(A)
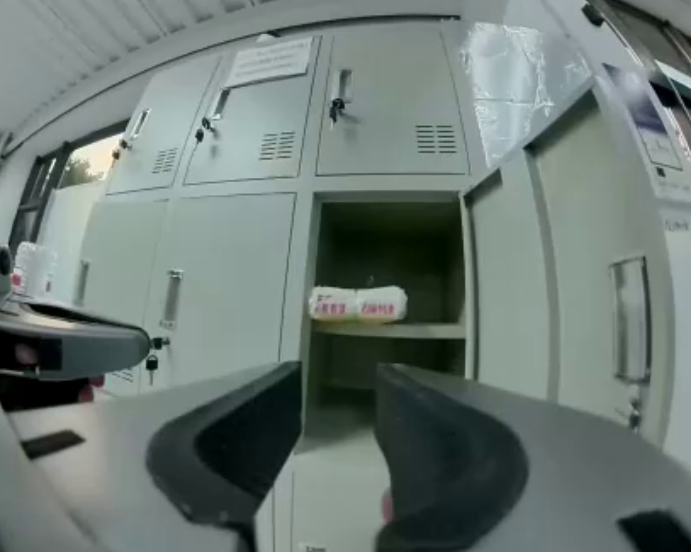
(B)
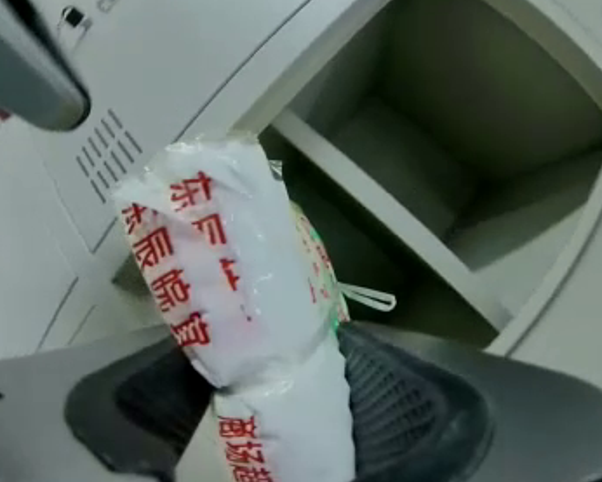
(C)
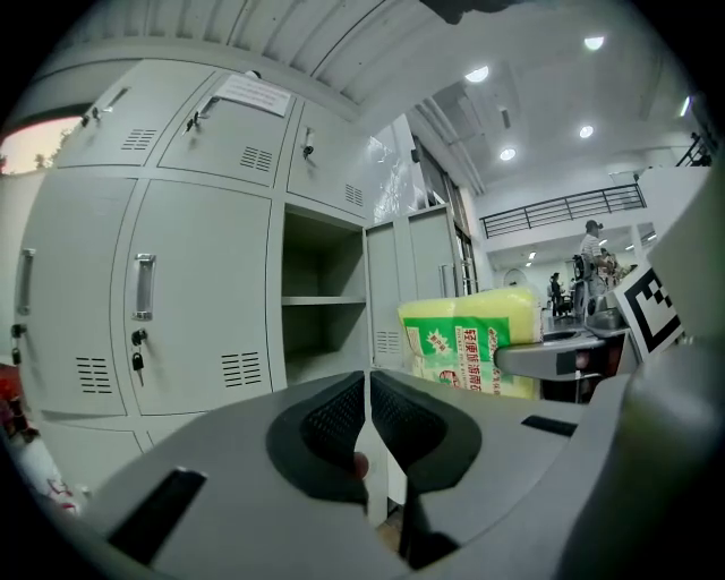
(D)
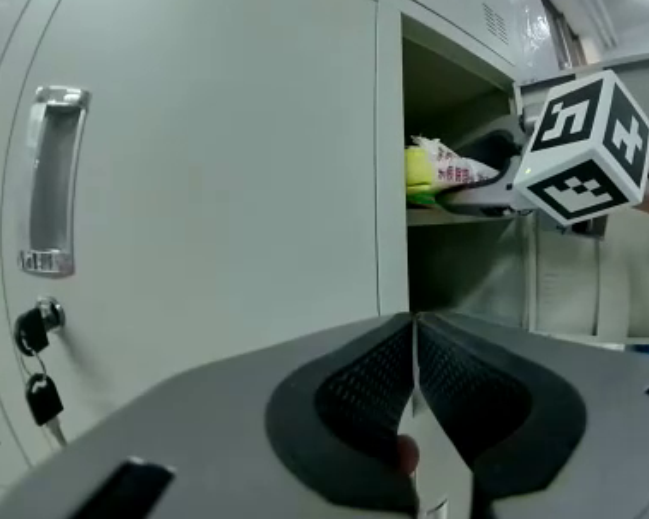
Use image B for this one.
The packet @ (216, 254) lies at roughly 7.6 cm from the camera.
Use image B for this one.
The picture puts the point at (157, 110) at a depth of 17.4 cm.
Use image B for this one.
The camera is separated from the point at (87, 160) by 18.8 cm.
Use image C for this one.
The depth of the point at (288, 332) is 68.0 cm.
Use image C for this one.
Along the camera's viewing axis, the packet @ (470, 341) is 15.8 cm out.
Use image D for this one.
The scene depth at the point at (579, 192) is 10.7 cm.
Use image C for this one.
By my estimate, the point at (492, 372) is 14.1 cm from the camera.
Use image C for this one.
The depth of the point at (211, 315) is 23.1 cm.
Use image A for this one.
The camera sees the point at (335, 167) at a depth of 40.1 cm.
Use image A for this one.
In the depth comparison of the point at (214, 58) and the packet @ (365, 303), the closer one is the packet @ (365, 303).
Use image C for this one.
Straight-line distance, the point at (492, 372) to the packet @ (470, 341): 4.0 cm.
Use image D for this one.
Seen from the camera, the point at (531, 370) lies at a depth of 5.7 cm.
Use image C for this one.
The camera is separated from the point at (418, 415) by 6.5 cm.
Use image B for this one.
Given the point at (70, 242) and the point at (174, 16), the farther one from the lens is the point at (70, 242).
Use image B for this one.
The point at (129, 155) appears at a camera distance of 18.1 cm.
